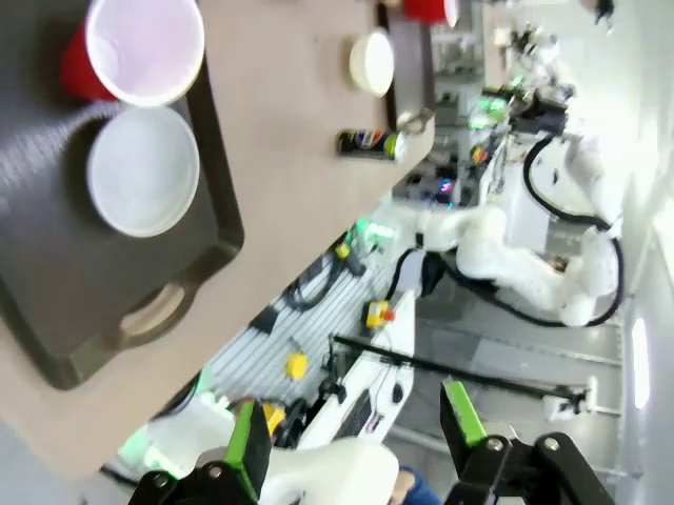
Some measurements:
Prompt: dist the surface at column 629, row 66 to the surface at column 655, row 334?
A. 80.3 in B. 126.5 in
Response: B

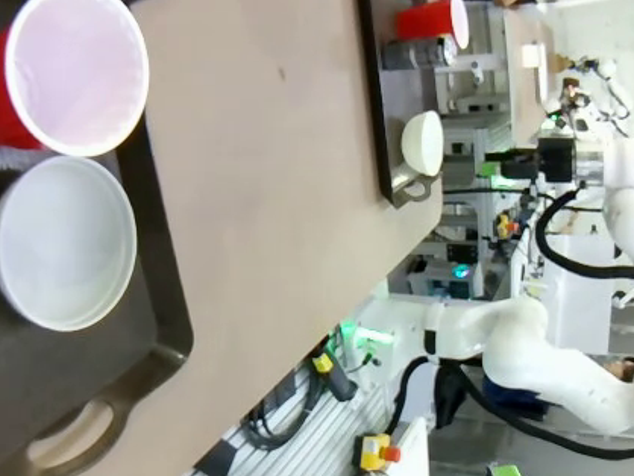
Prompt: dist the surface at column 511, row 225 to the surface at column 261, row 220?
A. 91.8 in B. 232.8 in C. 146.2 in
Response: A

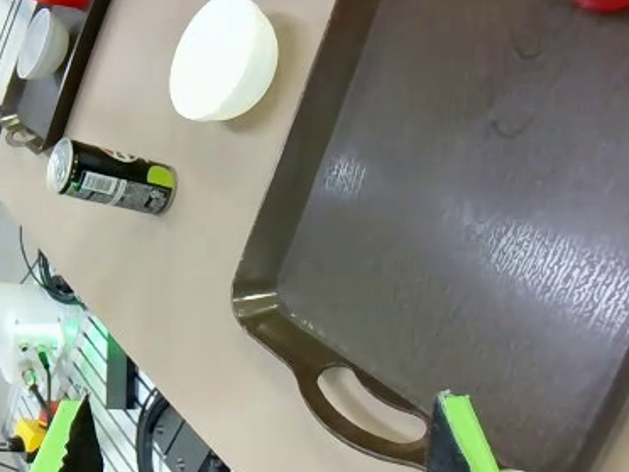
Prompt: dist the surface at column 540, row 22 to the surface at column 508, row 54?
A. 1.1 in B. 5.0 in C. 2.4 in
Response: A

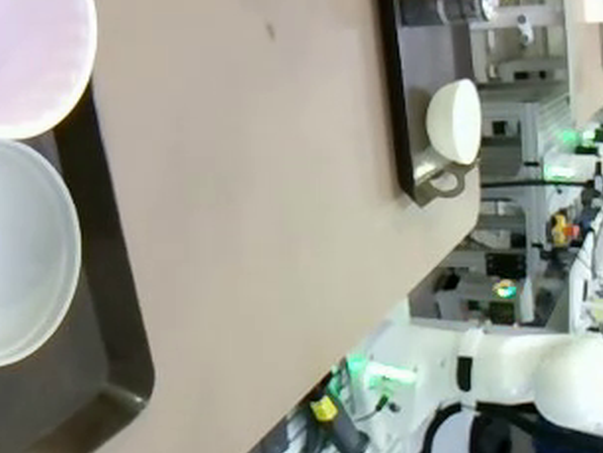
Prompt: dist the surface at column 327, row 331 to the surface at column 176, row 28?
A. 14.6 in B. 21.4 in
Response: A

